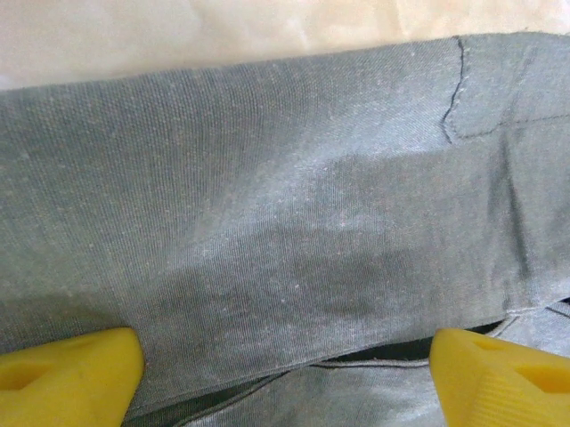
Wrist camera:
how far past the surface at (x=371, y=28) is the surface at (x=516, y=263), depth-wise
Use m. -> The surface at (x=516, y=263) is farther by 0.032 m.
What is the distance between the surface at (x=205, y=388) and the surface at (x=339, y=171), measured point to point (m)? -> Roughly 0.070 m.
Any idea how far the surface at (x=163, y=228) is from the surface at (x=516, y=263) (m)? -> Approximately 0.126 m.
What is the distance between the camera and the surface at (x=178, y=406) (m)? -> Around 0.094 m.
Along the viewing direction, how far away is the surface at (x=201, y=208) (m)? -> Approximately 0.087 m.
camera to the surface at (x=205, y=388) distance pls
Use m. -> It's about 0.093 m away.
